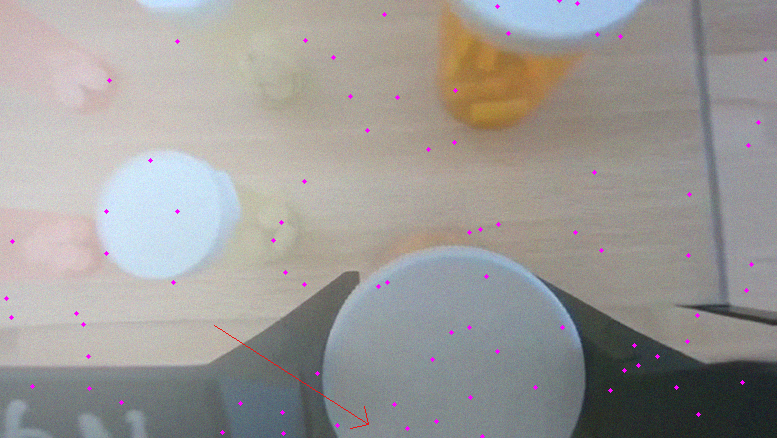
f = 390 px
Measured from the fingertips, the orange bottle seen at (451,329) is 3.7 cm away.
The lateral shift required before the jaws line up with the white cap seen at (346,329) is 1.9 cm to the left.
